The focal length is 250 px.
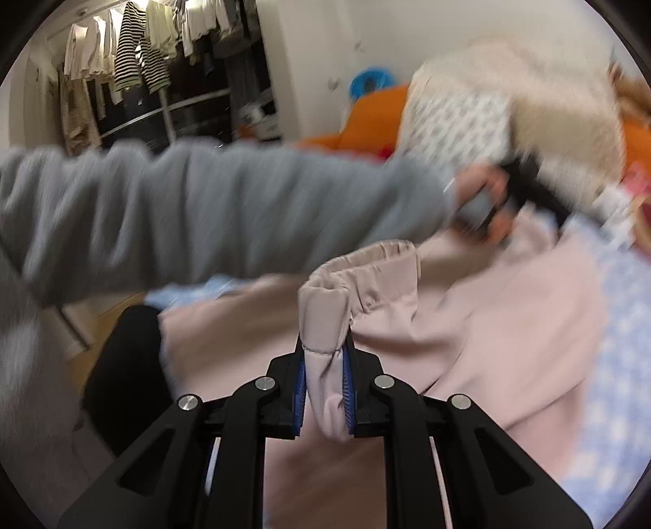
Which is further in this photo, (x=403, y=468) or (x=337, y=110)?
(x=337, y=110)

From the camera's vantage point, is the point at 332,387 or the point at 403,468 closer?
the point at 403,468

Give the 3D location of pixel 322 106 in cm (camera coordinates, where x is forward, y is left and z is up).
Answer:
(142.7, 2.6, 110.1)

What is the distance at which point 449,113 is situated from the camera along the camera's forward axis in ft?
2.288

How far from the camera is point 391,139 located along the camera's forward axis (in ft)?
3.344

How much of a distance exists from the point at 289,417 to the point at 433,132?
94.9 cm

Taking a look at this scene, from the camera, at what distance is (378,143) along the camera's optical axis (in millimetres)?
1082

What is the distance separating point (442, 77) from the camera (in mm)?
827

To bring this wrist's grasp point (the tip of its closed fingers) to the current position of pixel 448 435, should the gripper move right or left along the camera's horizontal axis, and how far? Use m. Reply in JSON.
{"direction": "right", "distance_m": 0.036}

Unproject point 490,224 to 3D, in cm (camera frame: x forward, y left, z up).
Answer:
(22.8, -17.8, 5.0)

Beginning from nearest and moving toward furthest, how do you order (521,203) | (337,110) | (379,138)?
(521,203) < (379,138) < (337,110)

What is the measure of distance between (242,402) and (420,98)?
3.940 ft

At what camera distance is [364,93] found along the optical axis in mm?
1297

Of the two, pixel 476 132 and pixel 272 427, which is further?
pixel 476 132

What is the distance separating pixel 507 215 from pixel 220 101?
3.081 metres

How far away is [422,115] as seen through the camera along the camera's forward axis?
31.46 inches

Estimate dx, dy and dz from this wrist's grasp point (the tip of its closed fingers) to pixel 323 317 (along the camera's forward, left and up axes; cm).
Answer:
(-2.8, 0.2, 1.7)

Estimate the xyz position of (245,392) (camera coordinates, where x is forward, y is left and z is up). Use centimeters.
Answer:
(7.3, 2.6, -4.0)

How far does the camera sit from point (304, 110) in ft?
4.505

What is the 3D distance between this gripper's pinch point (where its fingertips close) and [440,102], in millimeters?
1016

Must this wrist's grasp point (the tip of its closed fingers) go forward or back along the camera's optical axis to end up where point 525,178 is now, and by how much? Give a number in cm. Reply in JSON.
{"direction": "forward", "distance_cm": 9.1}

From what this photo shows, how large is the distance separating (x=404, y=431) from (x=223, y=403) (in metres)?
0.058

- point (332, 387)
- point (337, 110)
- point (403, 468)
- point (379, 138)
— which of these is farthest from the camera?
point (337, 110)

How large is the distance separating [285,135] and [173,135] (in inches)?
59.52

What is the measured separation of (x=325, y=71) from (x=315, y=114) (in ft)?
1.139

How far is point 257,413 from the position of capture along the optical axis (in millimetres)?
65

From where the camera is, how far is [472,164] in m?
0.665
